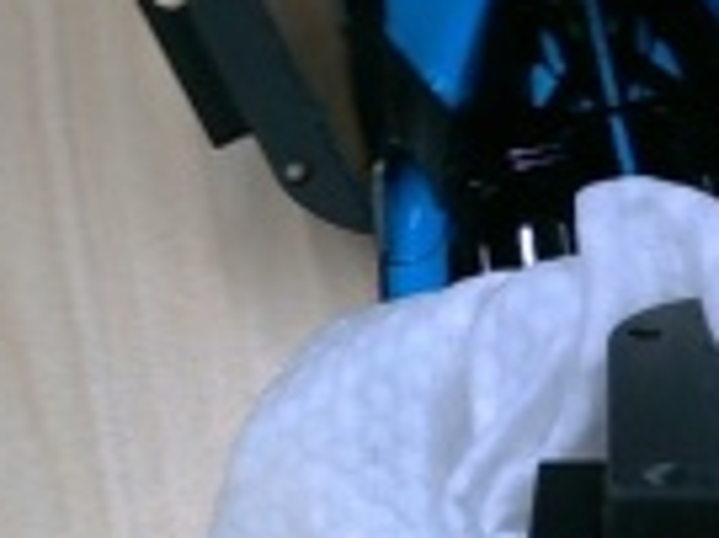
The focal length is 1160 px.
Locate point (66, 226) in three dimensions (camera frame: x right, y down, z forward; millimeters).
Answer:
(-43, -6, 190)

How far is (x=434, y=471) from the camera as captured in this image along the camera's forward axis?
0.300 ft

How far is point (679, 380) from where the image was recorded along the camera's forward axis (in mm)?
82

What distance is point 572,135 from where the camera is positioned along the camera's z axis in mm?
145

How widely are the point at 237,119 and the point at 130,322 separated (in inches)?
1.45

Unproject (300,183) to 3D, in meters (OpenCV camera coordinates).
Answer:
(-0.007, -0.011, 0.153)

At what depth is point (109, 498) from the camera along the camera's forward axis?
16.0 centimetres

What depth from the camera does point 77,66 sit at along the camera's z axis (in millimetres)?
210

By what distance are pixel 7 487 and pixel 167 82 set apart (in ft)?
0.235

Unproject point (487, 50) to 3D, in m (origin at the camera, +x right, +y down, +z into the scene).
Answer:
(0.017, -0.029, 0.153)

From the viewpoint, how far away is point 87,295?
0.181 meters

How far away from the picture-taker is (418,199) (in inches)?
5.80

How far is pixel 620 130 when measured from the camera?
143mm

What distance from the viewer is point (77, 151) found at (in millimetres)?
199
